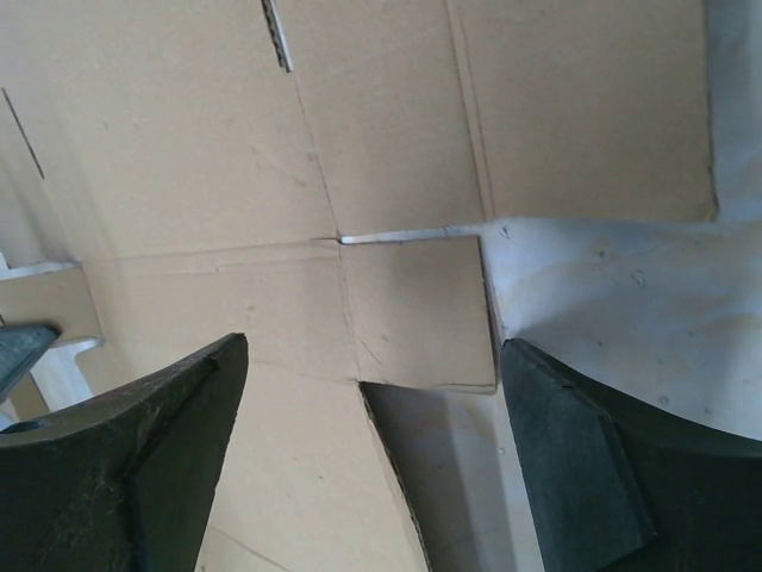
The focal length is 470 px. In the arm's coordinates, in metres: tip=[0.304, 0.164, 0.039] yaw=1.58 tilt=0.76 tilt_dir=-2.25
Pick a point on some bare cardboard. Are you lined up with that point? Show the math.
Bare cardboard: pixel (417, 292)
Where the gripper would land, going straight down: (414, 321)
Error right in the image ≈ 0.001 m
Error up in the image ≈ 0.012 m
Image right, in the arm's axes = (cos(yaw), sin(yaw)) = (cos(1.58), sin(1.58)) = (-0.009, 1.000)
Image up, in the arm's axes = (-sin(yaw), cos(yaw)) = (-1.000, -0.009)
Move = error right × image right + error up × image up = 0.001 × (-0.009, 1.000) + 0.012 × (-1.000, -0.009) = (-0.012, 0.001) m
Goal = tip + move = (0.304, 0.164) + (-0.012, 0.001) = (0.292, 0.165) m
Distance to move = √((-0.012)² + 0.001²) = 0.012 m
Lined up (within 0.02 m)? 0.012 < 0.02, so yes
